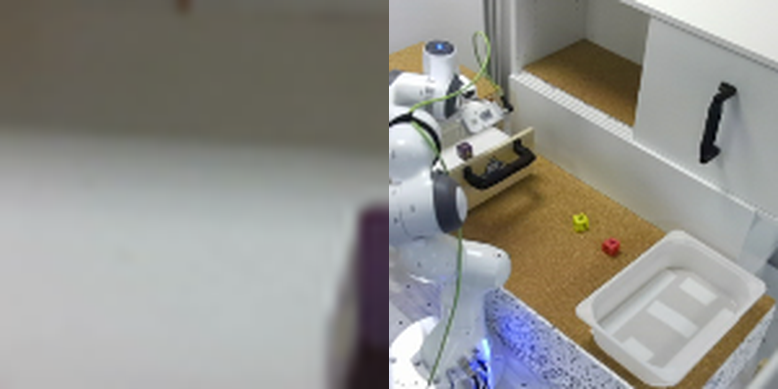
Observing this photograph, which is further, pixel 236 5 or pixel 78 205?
pixel 236 5

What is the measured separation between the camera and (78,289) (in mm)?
243

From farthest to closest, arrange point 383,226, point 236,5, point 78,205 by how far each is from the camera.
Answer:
point 236,5
point 78,205
point 383,226

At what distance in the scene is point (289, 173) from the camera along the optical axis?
10.65 inches

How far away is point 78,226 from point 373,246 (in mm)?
78

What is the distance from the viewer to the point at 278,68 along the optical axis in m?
0.30

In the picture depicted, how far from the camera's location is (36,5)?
12.09 inches

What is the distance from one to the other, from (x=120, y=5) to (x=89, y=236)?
0.08m

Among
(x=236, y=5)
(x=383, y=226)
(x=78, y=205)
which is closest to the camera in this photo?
(x=383, y=226)

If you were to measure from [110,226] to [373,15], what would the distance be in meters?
0.11

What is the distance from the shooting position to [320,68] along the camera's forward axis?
0.30m

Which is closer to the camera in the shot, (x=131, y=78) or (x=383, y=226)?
(x=383, y=226)

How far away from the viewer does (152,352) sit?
234 millimetres

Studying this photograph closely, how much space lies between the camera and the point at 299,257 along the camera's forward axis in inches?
9.95

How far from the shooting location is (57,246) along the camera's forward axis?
251mm

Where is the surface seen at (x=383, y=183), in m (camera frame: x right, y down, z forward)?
(0.046, -0.003, 0.270)

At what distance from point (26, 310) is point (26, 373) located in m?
0.02

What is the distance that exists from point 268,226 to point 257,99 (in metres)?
0.04

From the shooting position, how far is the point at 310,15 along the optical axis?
31.2 centimetres

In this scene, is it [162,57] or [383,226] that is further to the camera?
[162,57]

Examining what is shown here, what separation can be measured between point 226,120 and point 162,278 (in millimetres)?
54

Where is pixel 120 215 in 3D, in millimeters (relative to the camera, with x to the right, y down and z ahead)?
(-17, 5, 258)

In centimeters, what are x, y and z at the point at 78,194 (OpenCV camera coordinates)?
(-2.7, 0.0, 26.2)
